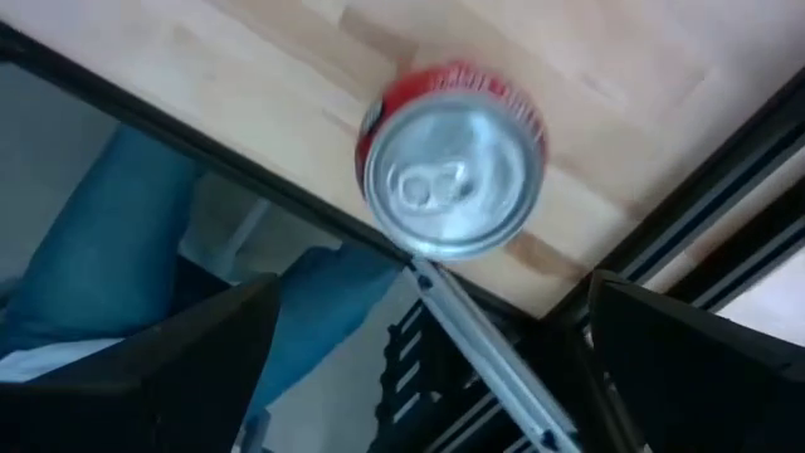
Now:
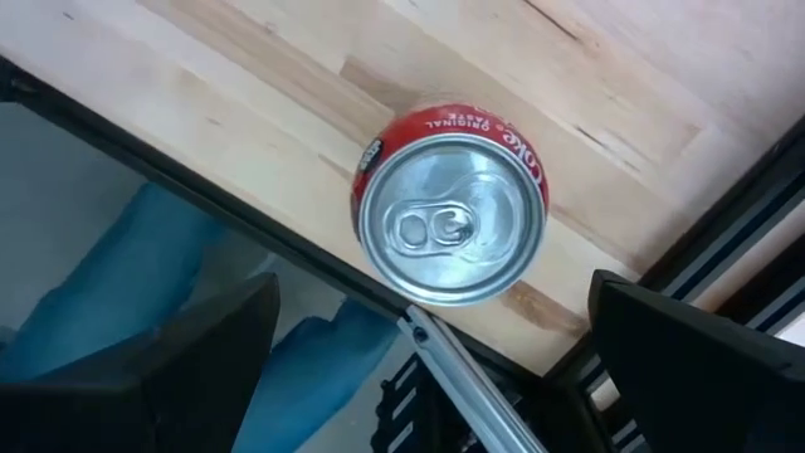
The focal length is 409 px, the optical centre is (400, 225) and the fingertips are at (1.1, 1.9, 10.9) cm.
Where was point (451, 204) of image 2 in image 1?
[451, 165]
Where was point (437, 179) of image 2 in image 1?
[438, 141]
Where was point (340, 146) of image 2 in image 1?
[340, 100]
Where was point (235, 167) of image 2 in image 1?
[235, 123]
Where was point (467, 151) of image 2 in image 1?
[467, 113]
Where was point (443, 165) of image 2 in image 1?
[444, 127]
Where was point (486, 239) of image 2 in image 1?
[485, 196]
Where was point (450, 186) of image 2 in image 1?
[451, 148]
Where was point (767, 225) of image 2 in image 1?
[764, 173]
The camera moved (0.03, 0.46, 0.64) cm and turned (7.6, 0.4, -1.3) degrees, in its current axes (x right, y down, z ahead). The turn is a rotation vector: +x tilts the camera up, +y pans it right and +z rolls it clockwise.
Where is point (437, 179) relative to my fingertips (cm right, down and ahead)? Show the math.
Same point in image 1: (438, 141)
Lens distortion: small
Corrected for the turn = (438, 141) rotated by (-7.6, -0.4, 1.3) degrees = (436, 197)
Disparity in y = 197 - 179 = 18 px
Pixels from centre = 197 - 225 = -28 px
Depth = (focal length · move down - pixels from centre · move ahead) / disparity = (409 · 0.46 - (-28) · 0.64) / 18 = (188.14 - (-17.92)) / 18 = 206.06 / 18 = 11.4 cm
Right of the camera = (x - centre x) · depth / focal length = (437 - 400) · 11.4 / 409 = 1.0 cm
Down from the camera = (y - centre y) · depth / focal length = (179 - 225) · 11.4 / 409 = -1.3 cm
Offset = (right, down, depth) - fingertips = (1.0, -1.3, 11.4) - (1.1, 1.9, 10.9) = (-0.1, -3.2, 0.5) cm
Would closing now pinch that exact spot? no
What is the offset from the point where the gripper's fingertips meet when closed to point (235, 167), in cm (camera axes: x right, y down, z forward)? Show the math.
Same point in image 1: (235, 123)
Lens distortion: small
Corrected for the turn = (235, 123) rotated by (-7.6, -0.4, 1.3) degrees = (237, 175)
Disparity in y = 175 - 167 = 8 px, too small to triangulate
Depth ≈ 25.6 cm
Right of the camera = (x - centre x) · depth / focal length = (235 - 400) · 25.6 / 409 = -10.3 cm
Down from the camera = (y - centre y) · depth / focal length = (167 - 225) · 25.6 / 409 = -3.6 cm
Offset = (right, down, depth) - fingertips = (-10.3, -3.6, 25.6) - (1.1, 1.9, 10.9) = (-11.4, -5.5, 14.7) cm
Would closing now pinch that exact spot? no
